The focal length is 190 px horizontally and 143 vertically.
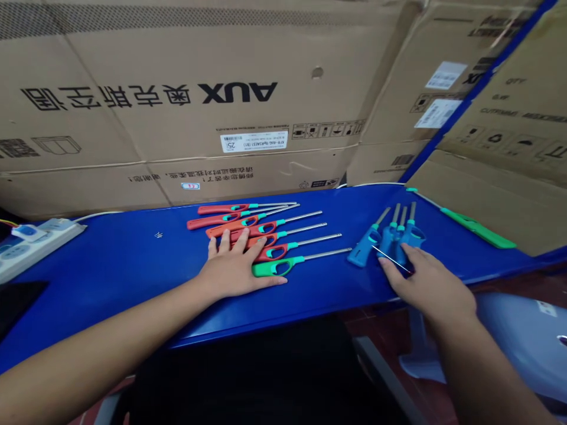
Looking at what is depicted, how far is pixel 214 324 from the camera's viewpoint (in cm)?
27.5

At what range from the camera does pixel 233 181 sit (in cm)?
48.5

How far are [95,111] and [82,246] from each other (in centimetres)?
34.4

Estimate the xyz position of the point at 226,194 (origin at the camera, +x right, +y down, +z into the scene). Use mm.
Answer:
(-164, -68, 517)

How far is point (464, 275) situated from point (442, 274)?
288 millimetres

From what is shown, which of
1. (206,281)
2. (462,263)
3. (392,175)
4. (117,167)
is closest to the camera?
(206,281)

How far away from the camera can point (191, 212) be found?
0.490 m

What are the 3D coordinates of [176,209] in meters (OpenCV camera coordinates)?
(-0.306, -0.012, 0.502)

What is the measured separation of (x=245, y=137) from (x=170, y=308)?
408 mm

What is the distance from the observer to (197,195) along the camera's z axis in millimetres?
489

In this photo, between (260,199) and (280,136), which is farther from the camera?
(260,199)

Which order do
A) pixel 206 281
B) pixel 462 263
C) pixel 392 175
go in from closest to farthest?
pixel 206 281, pixel 462 263, pixel 392 175

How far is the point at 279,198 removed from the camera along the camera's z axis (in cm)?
56.2

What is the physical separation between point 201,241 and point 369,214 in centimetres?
42.2

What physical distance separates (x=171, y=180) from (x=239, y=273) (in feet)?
1.092

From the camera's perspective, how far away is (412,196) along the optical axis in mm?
609

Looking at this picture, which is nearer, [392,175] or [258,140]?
[258,140]

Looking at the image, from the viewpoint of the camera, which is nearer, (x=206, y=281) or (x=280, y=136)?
(x=206, y=281)

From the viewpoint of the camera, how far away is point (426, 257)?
0.366 metres

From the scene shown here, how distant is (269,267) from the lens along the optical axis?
352 mm

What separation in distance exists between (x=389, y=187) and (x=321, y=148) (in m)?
0.326

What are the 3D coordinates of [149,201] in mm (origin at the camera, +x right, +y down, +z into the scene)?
(-354, -40, 457)

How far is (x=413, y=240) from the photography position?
0.441 metres
